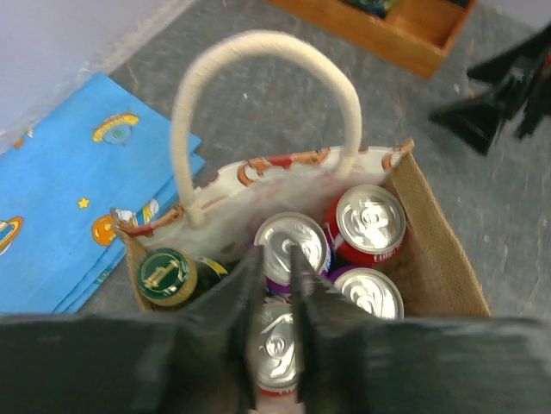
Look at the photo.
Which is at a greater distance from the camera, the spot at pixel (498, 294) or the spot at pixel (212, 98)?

the spot at pixel (212, 98)

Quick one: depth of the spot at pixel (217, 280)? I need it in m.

0.224 m

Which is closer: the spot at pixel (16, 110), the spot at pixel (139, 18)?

the spot at pixel (16, 110)

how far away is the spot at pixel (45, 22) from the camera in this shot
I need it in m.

0.339 m

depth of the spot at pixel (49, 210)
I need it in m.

0.347 m

